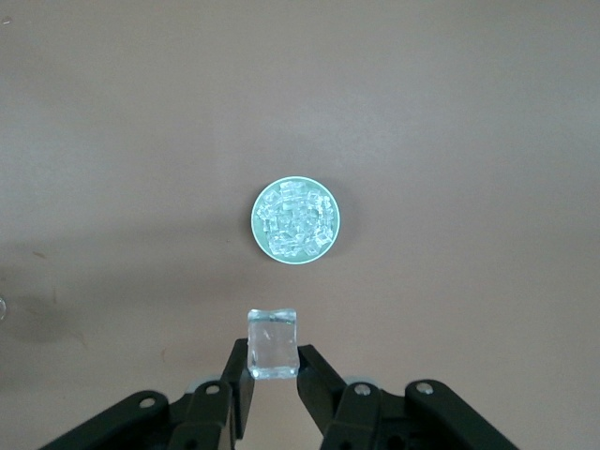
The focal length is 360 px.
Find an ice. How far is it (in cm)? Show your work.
Location: (274, 358)
Edge pixels: (249, 344), (296, 343)
Apparent span = √((296 − 249)² + (344 − 343)²) = 47 px
Physical span ≈ 1.9 cm
Depth = focal length × physical span / apparent span = 360 × 1.9 / 47 = 14.6 cm
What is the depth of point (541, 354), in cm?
66.3
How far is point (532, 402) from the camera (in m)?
0.677
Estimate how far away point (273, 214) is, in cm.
56.2
